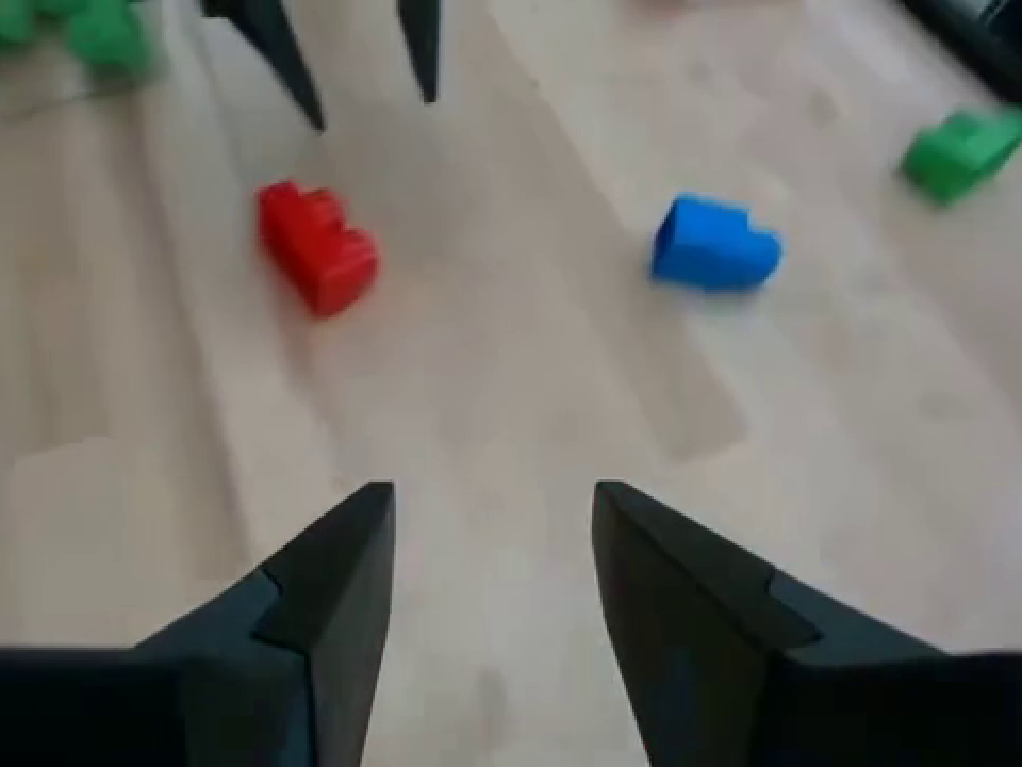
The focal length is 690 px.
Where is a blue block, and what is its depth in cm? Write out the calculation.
Position in the image: (718, 254)
Opposite edges: (709, 291), (727, 205)
Size in pixels = √((727 - 709)² + (291 - 205)²) = 88 px
Actual size ≈ 4.4 cm
Distance = focal length × actual size / size in pixels = 690 × 4.4 / 88 = 34.5 cm
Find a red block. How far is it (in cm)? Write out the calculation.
Position in the image: (322, 252)
Opposite edges: (275, 186), (358, 297)
Size in pixels = √((358 - 275)² + (297 - 186)²) = 139 px
Actual size ≈ 6.8 cm
Distance = focal length × actual size / size in pixels = 690 × 6.8 / 139 = 33.8 cm
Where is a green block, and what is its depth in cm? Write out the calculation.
Position in the image: (961, 150)
Opposite edges: (952, 118), (991, 176)
Size in pixels = √((991 - 952)² + (176 - 118)²) = 70 px
Actual size ≈ 4.2 cm
Distance = focal length × actual size / size in pixels = 690 × 4.2 / 70 = 41.4 cm
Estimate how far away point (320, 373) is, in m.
0.329
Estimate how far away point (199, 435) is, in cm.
31.0
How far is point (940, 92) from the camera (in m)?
0.463
